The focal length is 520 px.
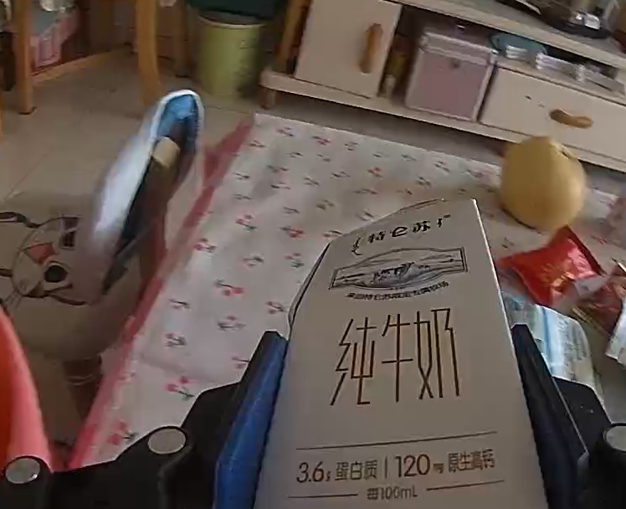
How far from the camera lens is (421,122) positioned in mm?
1488

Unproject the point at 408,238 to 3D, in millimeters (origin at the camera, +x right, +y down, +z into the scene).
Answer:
(26, -4, 140)

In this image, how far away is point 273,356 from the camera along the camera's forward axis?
110 millimetres

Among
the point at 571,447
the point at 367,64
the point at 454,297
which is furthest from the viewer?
the point at 367,64

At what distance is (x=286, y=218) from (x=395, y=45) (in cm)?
115.3

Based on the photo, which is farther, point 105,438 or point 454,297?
point 105,438

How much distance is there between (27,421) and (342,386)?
145 mm

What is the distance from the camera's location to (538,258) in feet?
1.217

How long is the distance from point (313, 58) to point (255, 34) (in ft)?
0.645

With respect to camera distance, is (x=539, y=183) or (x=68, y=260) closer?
(x=539, y=183)

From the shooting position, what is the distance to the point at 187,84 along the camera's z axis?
1.545 meters

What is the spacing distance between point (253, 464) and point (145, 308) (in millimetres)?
228

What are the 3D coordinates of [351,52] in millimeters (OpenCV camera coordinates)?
(95, -555, 1337)

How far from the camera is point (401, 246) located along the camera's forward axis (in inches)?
5.43

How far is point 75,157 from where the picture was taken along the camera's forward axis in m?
1.179

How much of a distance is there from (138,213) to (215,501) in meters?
0.395

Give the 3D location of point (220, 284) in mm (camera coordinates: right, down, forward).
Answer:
(-59, 19, 325)

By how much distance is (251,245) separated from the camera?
0.356 meters

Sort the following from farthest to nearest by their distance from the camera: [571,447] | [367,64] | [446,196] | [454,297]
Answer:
[367,64]
[446,196]
[454,297]
[571,447]

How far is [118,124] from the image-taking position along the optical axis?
131.7cm

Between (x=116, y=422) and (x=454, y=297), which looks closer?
(x=454, y=297)

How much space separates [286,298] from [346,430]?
0.230 metres

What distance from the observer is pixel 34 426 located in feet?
0.576
